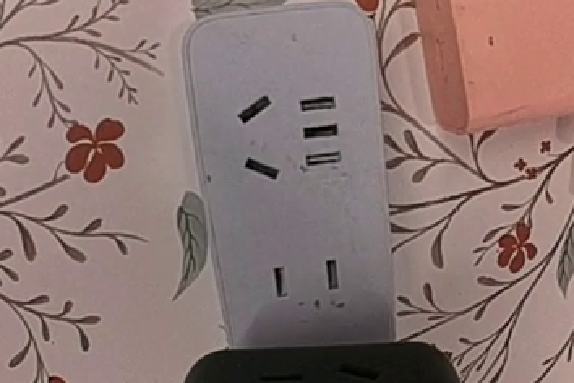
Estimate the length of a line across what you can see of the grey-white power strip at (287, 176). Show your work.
Actual size ≈ 4.3 cm
Edges: (200, 184), (385, 169)
Size in pixels = √((385 − 200)² + (184 − 169)²) = 186 px
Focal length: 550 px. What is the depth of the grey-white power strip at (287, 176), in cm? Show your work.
Depth = focal length × actual size / size in pixels = 550 × 4.3 / 186 = 12.7 cm
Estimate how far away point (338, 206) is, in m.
0.13
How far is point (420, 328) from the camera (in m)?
0.17
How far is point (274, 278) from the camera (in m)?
0.13
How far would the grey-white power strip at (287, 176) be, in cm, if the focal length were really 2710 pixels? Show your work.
Depth = focal length × actual size / size in pixels = 2710 × 4.3 / 186 = 62.7 cm
